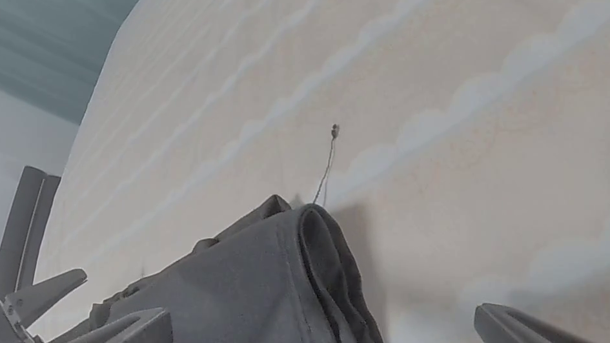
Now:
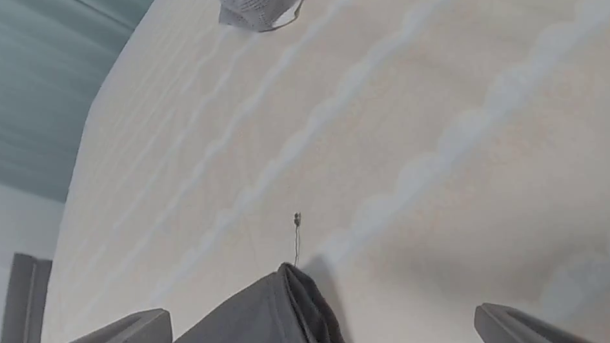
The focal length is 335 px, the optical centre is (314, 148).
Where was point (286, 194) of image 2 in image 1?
[324, 106]
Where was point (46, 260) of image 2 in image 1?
[55, 176]
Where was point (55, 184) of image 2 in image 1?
[74, 105]
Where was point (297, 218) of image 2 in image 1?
[334, 130]
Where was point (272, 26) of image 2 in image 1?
out of view
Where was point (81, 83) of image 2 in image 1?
[113, 6]
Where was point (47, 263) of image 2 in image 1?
[56, 178]
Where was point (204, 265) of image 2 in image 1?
[223, 175]
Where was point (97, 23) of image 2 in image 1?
out of view
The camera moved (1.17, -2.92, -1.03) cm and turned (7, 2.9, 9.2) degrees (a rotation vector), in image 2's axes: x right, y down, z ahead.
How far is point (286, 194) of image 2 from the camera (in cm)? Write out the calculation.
In image 1: (324, 106)
Lens distortion: small
Without the rotation = (324, 106) rotated by (-7, -2.9, -9.2) degrees = (304, 147)
Shift in y = 147 - 194 = -47 px
Pixels from centre = 147 - 148 = -1 px
Depth = (focal length × move down - pixels from centre × move ahead) / shift = (335 × (-2.92) - (-1) × (-1.03)) / (-47) = (-978.2 - 1.03) / (-47) = -979.23 / (-47) = 20.8 cm
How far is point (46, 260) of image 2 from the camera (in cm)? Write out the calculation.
In image 1: (55, 176)
Lens distortion: too large to triangulate
Depth ≈ 188.6 cm
